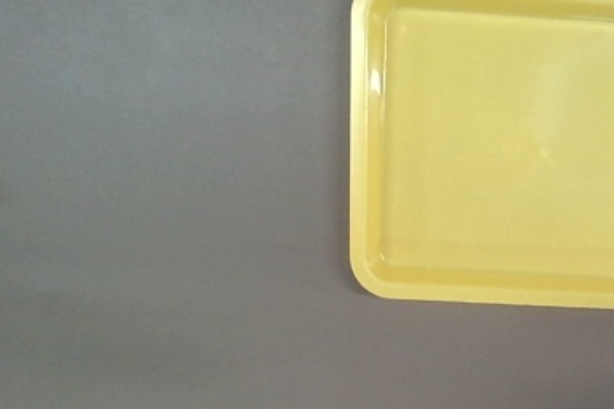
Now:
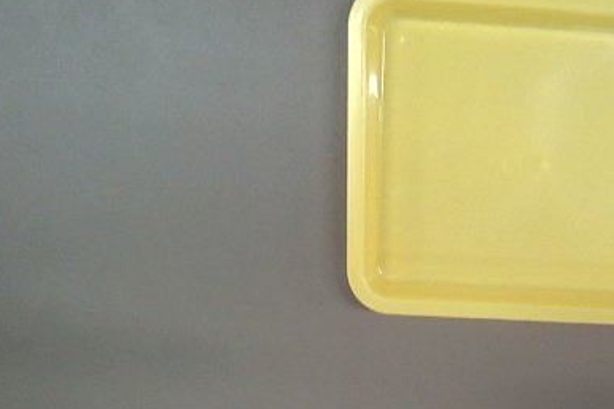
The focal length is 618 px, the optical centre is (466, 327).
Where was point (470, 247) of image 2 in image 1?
[470, 233]
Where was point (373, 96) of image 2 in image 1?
[375, 84]
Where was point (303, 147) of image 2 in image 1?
[306, 134]
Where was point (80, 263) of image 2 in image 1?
[87, 249]
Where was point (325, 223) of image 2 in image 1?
[328, 210]
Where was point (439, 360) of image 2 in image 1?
[440, 345]
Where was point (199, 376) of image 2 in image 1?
[204, 361]
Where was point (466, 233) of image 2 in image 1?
[467, 219]
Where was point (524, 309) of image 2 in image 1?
[523, 294]
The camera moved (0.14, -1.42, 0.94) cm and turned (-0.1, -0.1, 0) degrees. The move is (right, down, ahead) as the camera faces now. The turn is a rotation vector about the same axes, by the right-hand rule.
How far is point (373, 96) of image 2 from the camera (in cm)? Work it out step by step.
In image 1: (375, 84)
Lens distortion: small
Without the rotation = (375, 84) rotated by (0.1, 0.1, 0) degrees = (376, 83)
Shift in y = 83 - 96 = -13 px
Pixels from centre = 83 - 327 = -244 px
Depth = (focal length · move down - pixels from centre · move ahead) / shift = (618 · (-1.42) - (-244) · 0.94) / (-13) = (-877.56 - (-229.36)) / (-13) = -648.2 / (-13) = 49.9 cm
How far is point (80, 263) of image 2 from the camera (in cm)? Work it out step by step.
In image 1: (87, 249)
Lens distortion: small
Without the rotation = (87, 249) rotated by (0.1, 0.1, 0) degrees = (88, 248)
Shift in y = 248 - 263 = -15 px
Pixels from centre = 248 - 327 = -79 px
Depth = (focal length · move down - pixels from centre · move ahead) / shift = (618 · (-1.42) - (-79) · 0.94) / (-15) = (-877.56 - (-74.26)) / (-15) = -803.3 / (-15) = 53.6 cm
